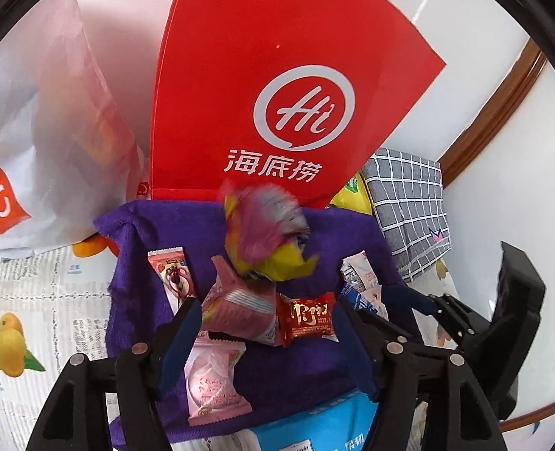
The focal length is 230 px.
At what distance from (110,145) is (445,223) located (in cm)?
66.5

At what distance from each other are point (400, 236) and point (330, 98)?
254 mm

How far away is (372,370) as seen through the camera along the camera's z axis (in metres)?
0.063

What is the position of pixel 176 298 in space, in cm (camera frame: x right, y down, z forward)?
(-8.9, 6.3, 18.3)

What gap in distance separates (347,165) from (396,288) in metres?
0.145

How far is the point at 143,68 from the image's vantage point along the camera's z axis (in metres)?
0.176

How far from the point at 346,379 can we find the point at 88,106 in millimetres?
331

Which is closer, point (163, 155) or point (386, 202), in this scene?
point (163, 155)

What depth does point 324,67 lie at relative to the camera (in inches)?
5.25

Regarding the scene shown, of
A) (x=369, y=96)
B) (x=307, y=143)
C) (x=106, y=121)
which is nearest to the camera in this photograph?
(x=106, y=121)

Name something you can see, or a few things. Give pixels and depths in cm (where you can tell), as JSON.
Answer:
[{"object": "red bag", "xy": [271, 92], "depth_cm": 14.4}, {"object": "blurred pink packet", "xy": [263, 229]}]

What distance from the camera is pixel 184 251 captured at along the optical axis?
0.712 feet

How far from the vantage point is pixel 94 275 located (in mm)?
164

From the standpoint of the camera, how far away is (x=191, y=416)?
0.401 feet

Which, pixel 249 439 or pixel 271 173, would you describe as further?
pixel 271 173

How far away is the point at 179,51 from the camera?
0.321ft

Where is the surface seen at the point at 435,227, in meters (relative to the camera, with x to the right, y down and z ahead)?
(0.371, -0.002, 0.454)

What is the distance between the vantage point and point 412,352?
6.8 cm
